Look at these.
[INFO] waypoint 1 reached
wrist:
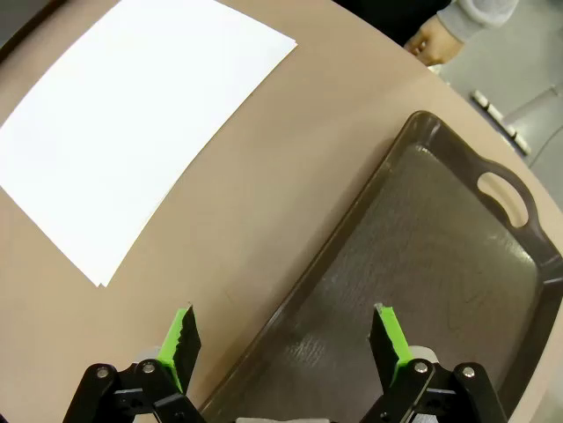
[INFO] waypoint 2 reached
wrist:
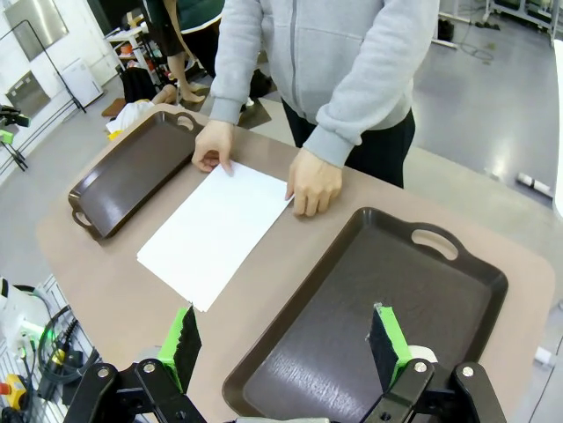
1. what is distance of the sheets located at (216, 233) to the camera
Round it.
Around 60 cm.
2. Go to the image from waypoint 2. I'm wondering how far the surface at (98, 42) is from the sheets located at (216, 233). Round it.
They're about 420 cm apart.
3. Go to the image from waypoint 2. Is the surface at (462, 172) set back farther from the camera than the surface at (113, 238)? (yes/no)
Yes
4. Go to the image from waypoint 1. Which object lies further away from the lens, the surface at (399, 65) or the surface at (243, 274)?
Looks like the surface at (399, 65).
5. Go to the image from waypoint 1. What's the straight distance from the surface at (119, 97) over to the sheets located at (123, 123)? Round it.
Looks like 3 cm.
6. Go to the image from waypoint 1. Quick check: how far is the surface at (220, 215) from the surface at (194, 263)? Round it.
I get 4 cm.
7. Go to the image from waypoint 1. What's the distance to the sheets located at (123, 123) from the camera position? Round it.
25 cm or so.
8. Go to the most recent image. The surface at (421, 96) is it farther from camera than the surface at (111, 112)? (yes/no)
No
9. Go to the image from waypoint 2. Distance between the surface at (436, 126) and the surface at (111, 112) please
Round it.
Around 312 cm, point to point.
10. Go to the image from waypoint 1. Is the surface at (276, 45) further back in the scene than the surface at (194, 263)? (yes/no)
Yes
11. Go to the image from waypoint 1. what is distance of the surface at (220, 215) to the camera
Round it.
I'd say 25 cm.
